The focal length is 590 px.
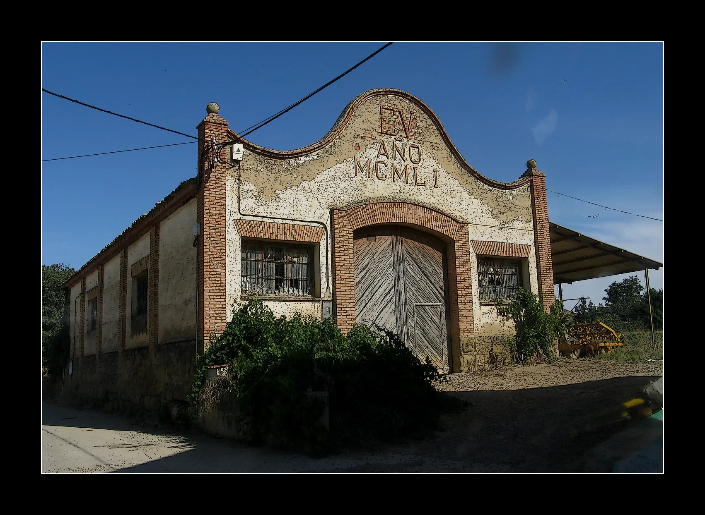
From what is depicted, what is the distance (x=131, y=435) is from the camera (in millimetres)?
11125

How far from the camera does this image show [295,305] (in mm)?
11719

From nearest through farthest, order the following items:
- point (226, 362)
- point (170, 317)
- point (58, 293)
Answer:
1. point (226, 362)
2. point (170, 317)
3. point (58, 293)

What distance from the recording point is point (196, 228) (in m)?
11.2

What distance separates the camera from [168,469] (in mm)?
7695

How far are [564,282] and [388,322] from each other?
979cm

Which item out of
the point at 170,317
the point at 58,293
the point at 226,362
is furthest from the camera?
the point at 58,293

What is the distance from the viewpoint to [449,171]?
13.9m

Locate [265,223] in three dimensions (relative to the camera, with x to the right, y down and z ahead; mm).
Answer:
(-1703, -655, 11586)

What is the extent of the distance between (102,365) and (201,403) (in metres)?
8.44

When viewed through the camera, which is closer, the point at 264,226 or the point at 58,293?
the point at 264,226

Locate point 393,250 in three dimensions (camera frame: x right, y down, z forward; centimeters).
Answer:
(91, -17, 1330)

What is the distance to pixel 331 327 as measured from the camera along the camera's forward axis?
10.9 metres

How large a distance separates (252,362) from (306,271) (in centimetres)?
314

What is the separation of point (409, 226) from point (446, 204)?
3.62 ft

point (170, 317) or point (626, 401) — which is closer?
point (626, 401)

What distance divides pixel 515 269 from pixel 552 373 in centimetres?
305

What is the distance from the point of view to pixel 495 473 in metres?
6.45

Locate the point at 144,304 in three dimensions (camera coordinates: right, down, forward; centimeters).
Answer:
(-523, 118, 1495)

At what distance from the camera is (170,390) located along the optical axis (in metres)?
12.0

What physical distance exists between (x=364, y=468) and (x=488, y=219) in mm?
8442

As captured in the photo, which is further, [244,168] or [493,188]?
[493,188]

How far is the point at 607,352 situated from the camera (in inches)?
588
